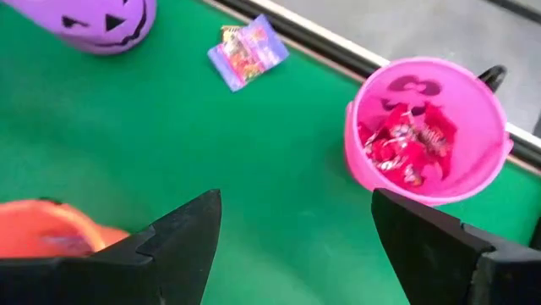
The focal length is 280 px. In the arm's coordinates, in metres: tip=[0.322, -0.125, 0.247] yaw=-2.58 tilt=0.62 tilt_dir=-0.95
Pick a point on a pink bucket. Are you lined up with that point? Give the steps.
Pink bucket: pixel (427, 127)
Spot straight below the gripper: (291, 219)
Error right in the picture: about 0.162 m
Error up in the picture: about 0.106 m
Picture right, in the arm's axes = (cos(yaw), sin(yaw)) = (cos(-2.58), sin(-2.58)) = (-0.846, -0.533)
Picture up, in the arm's axes = (-sin(yaw), cos(yaw)) = (0.533, -0.846)
Move = error right * picture right + error up * picture up = 0.162 * (-0.846, -0.533) + 0.106 * (0.533, -0.846) = (-0.081, -0.176) m
Goal = tip + move = (0.322, -0.125) + (-0.081, -0.176) = (0.241, -0.301) m
Distance to move = sqrt((-0.081)^2 + (-0.176)^2) = 0.194 m
Lined up (within 0.02 m)? 0.194 >= 0.02, so no
